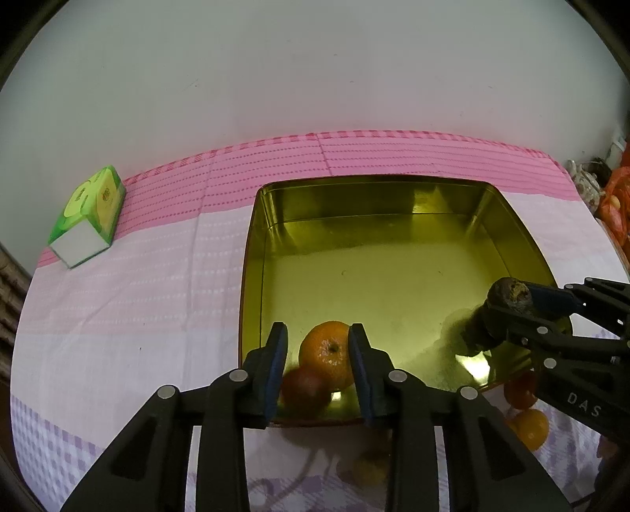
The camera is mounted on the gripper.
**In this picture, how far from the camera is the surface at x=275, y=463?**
The surface at x=275, y=463 appears at a camera distance of 11.6cm.

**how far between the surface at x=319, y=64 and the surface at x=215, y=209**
The actual distance between the surface at x=319, y=64 and the surface at x=215, y=209 is close to 25.0cm.

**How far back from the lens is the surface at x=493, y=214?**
The camera is separated from the surface at x=493, y=214 by 20.0cm.

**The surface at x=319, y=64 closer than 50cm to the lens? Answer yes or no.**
yes

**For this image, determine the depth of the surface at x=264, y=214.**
Looking through the camera, the surface at x=264, y=214 is about 20.2cm away.

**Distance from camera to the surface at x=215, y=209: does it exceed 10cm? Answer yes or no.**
yes

